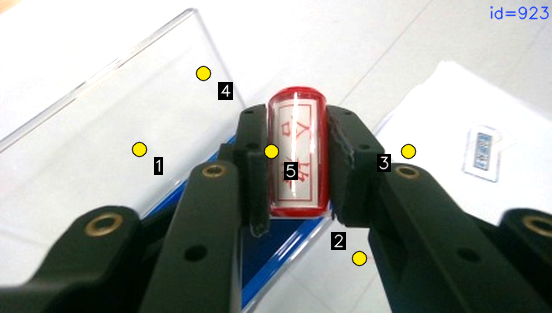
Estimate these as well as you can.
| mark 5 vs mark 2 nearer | mark 5 |
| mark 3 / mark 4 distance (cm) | 17.3 |
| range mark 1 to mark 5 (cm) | 14.7 |
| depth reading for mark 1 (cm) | 21.2 |
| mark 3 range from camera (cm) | 20.7 |
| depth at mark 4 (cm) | 23.6 |
